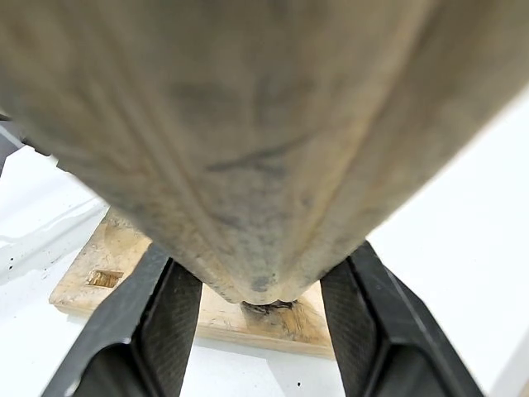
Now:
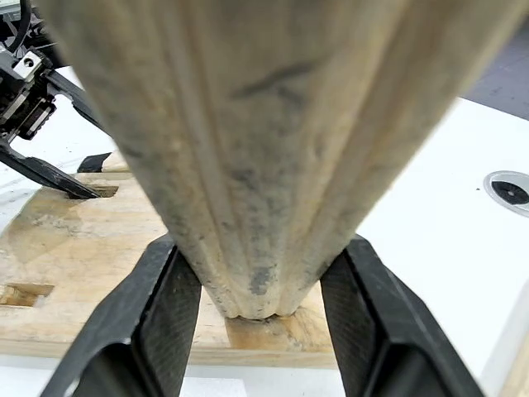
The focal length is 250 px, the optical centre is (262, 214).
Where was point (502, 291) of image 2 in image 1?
out of view
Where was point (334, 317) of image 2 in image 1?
on the gripper
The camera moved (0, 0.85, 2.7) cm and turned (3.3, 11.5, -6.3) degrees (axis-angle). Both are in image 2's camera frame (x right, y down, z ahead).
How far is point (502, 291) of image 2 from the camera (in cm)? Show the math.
In image 1: out of view, so can't triangulate
Depth ~ 14.2 cm
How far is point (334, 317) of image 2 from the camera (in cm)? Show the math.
In image 1: it moves with the camera, so can't triangulate
Depth ~ 7.2 cm
